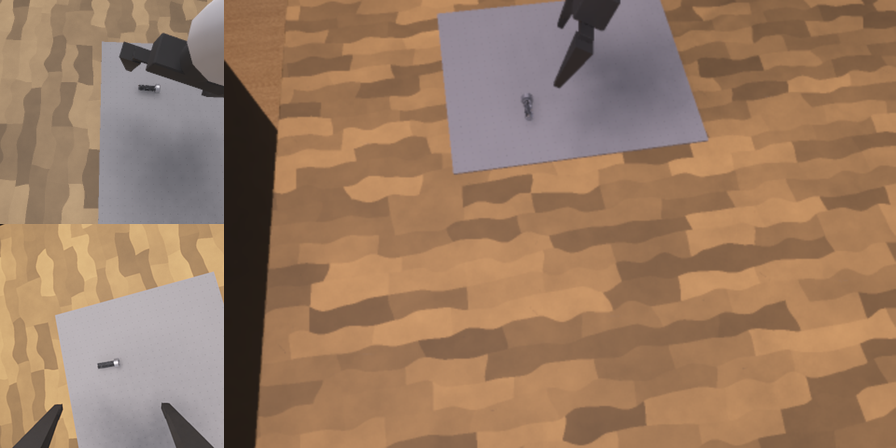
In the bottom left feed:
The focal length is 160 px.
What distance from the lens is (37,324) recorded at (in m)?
0.286

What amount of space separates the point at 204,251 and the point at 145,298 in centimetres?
11.3

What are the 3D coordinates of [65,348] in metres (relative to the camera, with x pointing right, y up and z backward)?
(-0.080, -0.020, -0.270)

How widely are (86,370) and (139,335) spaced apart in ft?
0.341

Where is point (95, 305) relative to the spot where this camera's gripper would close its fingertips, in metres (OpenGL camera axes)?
(-0.027, 0.125, -0.099)

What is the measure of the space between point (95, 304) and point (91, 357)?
88 millimetres

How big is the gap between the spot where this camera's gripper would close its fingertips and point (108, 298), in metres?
0.169

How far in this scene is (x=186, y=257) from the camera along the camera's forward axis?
245mm

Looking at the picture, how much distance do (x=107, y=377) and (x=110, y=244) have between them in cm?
22.5

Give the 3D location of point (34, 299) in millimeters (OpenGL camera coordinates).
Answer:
(-142, 68, -291)

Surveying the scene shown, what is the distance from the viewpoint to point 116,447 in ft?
0.793

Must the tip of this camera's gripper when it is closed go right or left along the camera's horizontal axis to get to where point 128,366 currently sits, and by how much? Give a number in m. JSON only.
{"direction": "right", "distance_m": 0.026}

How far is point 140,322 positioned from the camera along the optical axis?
0.249 metres

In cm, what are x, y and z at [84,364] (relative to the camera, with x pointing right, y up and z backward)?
(-4.6, -4.7, -26.1)

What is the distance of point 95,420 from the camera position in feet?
0.823

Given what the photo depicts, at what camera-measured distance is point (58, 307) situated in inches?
11.06

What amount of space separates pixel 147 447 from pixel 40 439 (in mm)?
176

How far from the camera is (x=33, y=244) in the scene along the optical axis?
0.301m

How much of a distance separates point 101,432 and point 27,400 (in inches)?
5.55

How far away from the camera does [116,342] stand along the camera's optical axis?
0.832ft

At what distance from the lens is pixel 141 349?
9.66 inches
